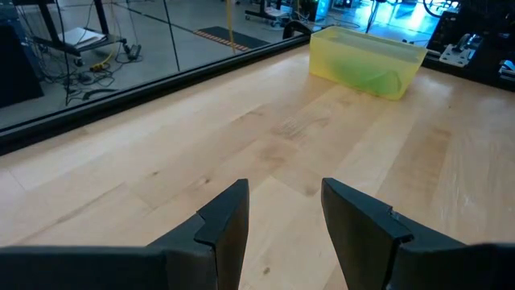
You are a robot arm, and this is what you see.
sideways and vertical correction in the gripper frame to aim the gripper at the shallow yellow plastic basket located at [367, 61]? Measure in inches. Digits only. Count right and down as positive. [6.4, -1.7]
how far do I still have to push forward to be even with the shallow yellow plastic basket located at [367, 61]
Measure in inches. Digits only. 13.7
